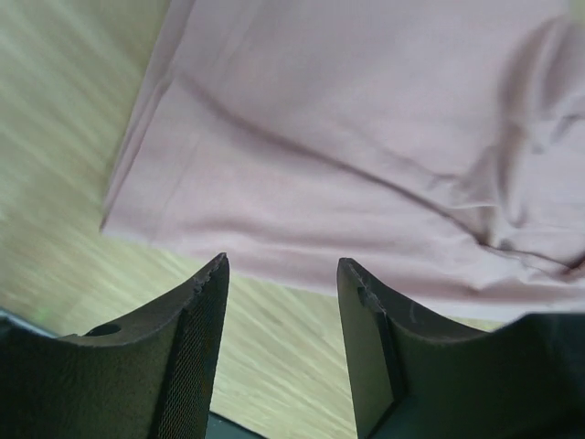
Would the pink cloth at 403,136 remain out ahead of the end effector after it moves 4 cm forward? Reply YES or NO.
YES
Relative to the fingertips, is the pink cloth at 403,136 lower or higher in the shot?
Higher
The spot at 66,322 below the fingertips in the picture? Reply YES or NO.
YES
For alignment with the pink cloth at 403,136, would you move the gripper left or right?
Right
